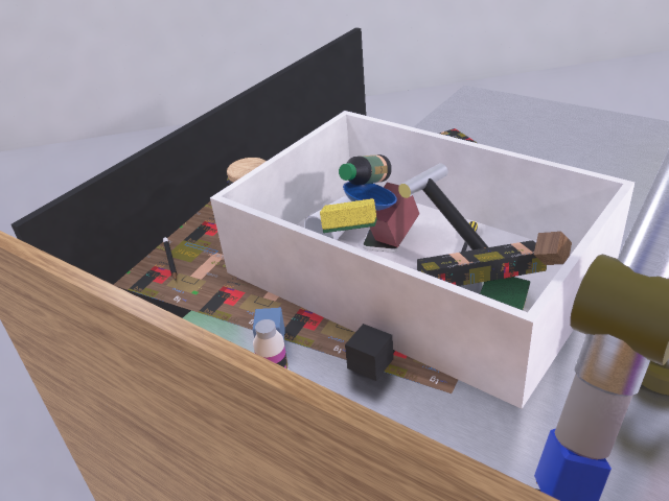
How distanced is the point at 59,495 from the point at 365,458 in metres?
1.68

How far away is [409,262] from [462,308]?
13.02 inches

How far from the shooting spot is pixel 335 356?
41.79 inches

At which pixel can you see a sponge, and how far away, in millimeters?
[348,215], 1112 millimeters

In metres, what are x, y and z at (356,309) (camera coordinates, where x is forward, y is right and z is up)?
(1.066, 0.036, -0.096)

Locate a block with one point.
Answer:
[369, 352]

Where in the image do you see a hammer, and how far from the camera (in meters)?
(442, 203), 1.140 meters

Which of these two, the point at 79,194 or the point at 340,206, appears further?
the point at 79,194

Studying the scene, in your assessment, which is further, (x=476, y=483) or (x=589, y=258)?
(x=589, y=258)

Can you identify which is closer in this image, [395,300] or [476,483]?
[476,483]

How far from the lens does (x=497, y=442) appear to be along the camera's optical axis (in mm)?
906

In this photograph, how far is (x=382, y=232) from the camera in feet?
4.08

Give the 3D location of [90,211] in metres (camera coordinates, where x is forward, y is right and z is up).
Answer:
(1.364, -0.507, 0.081)

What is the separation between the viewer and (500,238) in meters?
1.27

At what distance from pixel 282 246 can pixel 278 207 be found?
8.56 inches

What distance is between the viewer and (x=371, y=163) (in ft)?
3.94

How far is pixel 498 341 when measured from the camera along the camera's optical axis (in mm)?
904

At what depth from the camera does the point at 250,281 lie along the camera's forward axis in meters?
1.23

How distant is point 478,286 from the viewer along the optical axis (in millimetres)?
1117

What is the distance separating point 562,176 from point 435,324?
1.285 feet

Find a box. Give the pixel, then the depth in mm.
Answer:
(483, 264), 1020 mm
